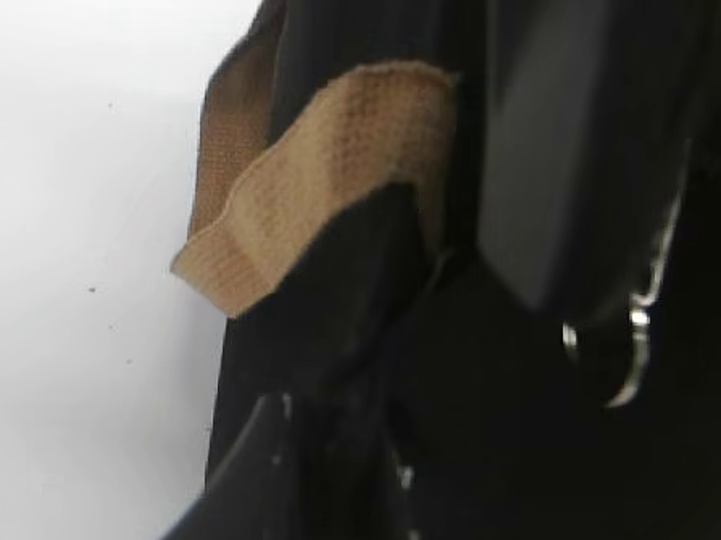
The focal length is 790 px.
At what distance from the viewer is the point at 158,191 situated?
13.65 inches

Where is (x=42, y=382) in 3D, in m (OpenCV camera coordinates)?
(-0.118, 0.042, 0.292)

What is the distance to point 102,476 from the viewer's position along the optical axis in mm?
274

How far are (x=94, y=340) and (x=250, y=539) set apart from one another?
0.243 m

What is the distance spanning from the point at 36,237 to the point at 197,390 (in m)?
0.101

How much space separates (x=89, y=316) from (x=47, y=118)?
113 millimetres

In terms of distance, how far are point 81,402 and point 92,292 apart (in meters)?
0.048

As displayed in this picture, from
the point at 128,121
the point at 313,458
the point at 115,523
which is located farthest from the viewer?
the point at 128,121

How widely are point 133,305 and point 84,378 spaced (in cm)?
3.5

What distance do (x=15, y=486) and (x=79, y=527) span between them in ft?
0.091

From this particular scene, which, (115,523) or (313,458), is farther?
(115,523)

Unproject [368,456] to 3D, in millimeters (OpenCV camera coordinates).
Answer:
(1, 23, 99)

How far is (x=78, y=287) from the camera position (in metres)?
0.316

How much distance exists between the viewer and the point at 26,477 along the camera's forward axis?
0.889 ft

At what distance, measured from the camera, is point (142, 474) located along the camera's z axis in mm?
276

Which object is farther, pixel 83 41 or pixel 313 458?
pixel 83 41

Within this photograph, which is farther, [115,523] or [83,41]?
[83,41]

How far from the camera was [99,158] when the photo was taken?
35.4 centimetres

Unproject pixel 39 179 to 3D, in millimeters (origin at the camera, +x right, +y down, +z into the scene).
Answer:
(-143, -40, 345)

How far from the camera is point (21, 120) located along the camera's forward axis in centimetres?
36.4

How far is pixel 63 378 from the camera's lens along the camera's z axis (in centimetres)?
29.4

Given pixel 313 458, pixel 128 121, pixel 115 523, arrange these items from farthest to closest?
pixel 128 121, pixel 115 523, pixel 313 458

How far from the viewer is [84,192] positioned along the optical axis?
1.127 feet
